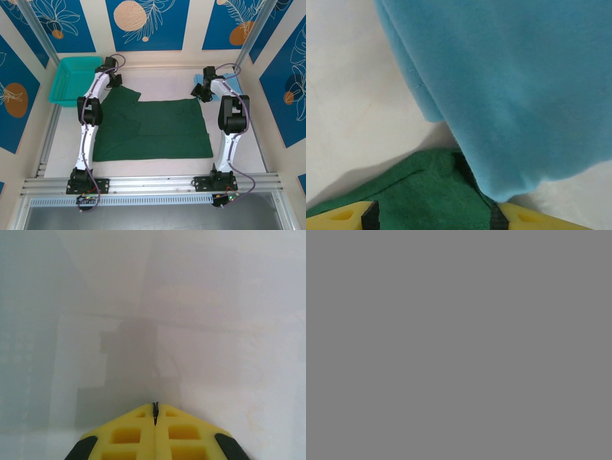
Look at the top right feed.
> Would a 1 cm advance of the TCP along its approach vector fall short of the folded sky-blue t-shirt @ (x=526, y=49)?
Yes
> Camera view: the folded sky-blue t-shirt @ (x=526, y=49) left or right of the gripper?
Right
